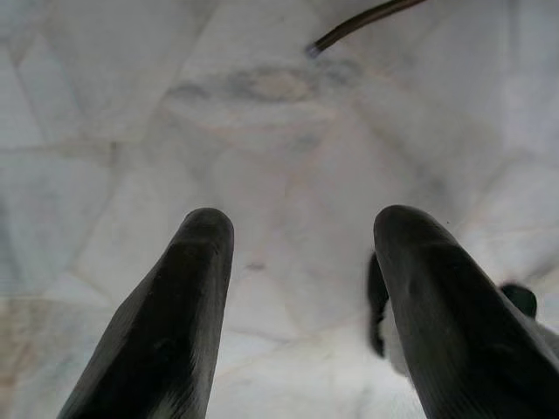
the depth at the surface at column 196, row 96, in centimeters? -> 71.4cm.
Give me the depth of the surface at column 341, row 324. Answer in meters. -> 0.644m.
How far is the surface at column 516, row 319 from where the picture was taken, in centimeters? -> 6.1cm.
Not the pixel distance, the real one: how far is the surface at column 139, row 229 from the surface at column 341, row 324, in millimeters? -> 431mm.
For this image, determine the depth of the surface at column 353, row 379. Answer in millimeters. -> 637mm.
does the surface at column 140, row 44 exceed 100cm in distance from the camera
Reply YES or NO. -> NO.
